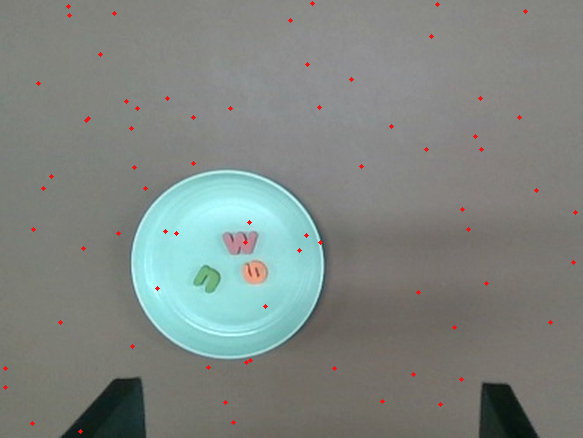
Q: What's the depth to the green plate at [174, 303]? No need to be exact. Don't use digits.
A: Six hundred thirty-five millimetres
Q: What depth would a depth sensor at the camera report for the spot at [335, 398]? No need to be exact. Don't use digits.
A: Six hundred thirty-eight millimetres
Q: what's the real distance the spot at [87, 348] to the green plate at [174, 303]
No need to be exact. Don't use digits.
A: One hundred eleven millimetres
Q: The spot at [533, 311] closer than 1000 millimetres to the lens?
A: Yep
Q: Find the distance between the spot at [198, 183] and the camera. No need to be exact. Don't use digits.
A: Six hundred ten millimetres
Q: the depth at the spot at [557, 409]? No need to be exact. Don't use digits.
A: Six hundred seventeen millimetres
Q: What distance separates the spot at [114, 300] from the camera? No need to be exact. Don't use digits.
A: Six hundred forty-six millimetres
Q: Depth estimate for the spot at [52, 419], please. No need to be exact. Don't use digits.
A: Six hundred sixty-nine millimetres
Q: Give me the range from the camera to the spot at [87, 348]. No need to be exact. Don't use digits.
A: Six hundred fifty-six millimetres
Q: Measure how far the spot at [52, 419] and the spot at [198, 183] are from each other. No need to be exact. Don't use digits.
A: Three hundred eleven millimetres
